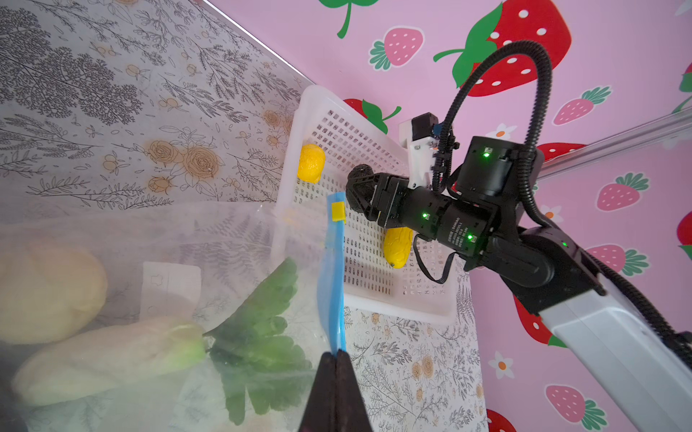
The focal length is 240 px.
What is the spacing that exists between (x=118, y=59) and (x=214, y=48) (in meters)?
0.128

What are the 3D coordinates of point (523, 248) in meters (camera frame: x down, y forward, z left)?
(0.019, 0.227, -0.176)

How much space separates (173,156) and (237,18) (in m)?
0.285

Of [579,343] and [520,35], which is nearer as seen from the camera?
[579,343]

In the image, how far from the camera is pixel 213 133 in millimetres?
333

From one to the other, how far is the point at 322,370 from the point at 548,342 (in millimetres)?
769

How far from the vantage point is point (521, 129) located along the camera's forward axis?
1.930 ft

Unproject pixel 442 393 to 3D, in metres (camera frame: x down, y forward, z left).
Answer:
(0.329, 0.512, -0.226)

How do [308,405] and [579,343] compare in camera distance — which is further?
[579,343]

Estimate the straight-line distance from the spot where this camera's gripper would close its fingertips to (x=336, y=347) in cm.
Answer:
0.6

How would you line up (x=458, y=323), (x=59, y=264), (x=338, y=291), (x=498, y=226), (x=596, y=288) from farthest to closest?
(x=458, y=323) > (x=498, y=226) > (x=596, y=288) > (x=59, y=264) > (x=338, y=291)

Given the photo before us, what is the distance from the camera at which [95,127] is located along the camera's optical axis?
25.6 cm

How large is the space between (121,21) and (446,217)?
1.489 feet

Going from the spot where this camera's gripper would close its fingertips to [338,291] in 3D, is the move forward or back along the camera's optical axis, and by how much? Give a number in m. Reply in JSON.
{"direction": "forward", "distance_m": 0.020}

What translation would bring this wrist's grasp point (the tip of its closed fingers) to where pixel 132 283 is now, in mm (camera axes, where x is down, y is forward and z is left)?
(-1, 138, 194)

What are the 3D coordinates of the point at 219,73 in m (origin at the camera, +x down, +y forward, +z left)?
(-0.213, 0.362, 0.173)

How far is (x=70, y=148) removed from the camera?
24.0 cm

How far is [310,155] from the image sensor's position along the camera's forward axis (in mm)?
365

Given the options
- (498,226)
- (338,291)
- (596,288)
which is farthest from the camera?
(498,226)

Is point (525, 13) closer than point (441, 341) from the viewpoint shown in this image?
Yes

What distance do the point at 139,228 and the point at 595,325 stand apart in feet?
1.440

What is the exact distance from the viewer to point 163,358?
0.651 feet

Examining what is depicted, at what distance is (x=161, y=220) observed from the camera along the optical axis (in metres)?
0.270

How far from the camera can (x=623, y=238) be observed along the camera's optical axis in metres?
0.545

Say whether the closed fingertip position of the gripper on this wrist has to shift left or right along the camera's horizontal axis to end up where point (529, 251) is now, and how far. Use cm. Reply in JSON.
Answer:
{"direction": "right", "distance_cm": 18.0}

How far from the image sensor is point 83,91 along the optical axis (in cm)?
25.7

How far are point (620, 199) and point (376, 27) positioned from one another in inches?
26.14
